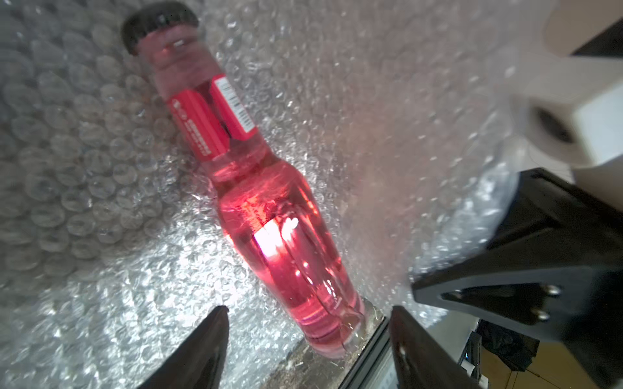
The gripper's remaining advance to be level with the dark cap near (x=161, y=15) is 37 millimetres.
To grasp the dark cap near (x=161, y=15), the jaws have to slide left.
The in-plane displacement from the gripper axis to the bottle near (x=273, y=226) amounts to 17 millimetres to the left and 27 millimetres up.
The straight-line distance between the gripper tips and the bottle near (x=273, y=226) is 42 millimetres.
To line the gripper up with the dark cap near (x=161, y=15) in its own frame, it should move 55 millimetres to the left and 107 millimetres up.
